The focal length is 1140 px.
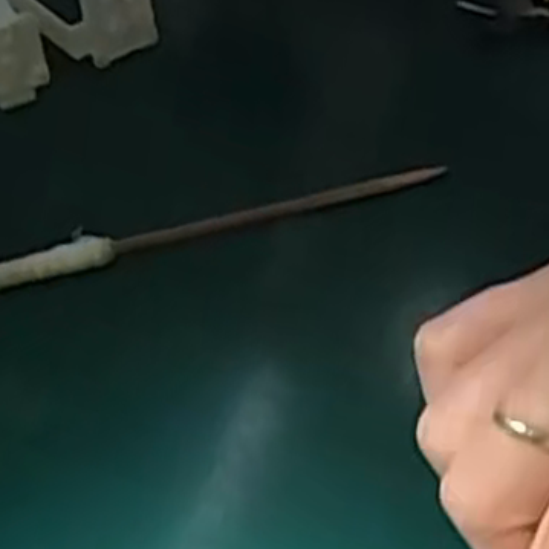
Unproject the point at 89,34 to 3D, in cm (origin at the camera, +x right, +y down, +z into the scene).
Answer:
(-9.7, -12.5, 60.1)

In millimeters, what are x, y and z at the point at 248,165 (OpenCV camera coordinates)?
(-20, -84, 892)

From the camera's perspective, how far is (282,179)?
899 millimetres

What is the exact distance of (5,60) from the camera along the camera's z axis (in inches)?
22.45

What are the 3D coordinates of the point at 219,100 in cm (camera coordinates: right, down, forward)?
(-4.1, -13.0, 85.8)

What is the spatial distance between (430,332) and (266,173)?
639 mm

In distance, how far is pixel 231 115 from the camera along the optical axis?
866 millimetres

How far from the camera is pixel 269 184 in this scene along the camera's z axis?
90.1cm

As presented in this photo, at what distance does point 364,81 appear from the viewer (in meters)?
0.84

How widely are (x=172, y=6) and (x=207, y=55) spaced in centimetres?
4.8

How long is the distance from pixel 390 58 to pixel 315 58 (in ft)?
0.18

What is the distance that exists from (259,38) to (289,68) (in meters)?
0.03

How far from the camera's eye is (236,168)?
0.89 meters

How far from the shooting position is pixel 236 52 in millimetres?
829

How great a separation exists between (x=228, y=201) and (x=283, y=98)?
9.9cm

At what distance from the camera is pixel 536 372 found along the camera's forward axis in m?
0.23

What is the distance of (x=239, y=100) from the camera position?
2.814 feet
